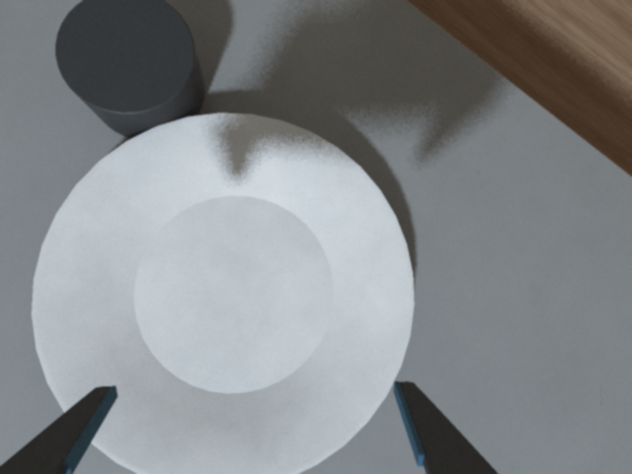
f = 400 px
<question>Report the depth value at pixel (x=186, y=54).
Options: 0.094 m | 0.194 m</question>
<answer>0.194 m</answer>
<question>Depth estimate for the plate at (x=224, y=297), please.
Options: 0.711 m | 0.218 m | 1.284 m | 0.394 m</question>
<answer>0.218 m</answer>
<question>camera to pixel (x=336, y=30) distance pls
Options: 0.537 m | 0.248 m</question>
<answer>0.248 m</answer>
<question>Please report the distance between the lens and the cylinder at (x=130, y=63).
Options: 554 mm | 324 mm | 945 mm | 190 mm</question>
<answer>190 mm</answer>
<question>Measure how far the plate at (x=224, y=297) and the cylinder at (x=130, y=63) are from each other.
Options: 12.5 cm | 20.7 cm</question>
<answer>12.5 cm</answer>
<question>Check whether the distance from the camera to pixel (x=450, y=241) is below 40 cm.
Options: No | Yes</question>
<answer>Yes</answer>
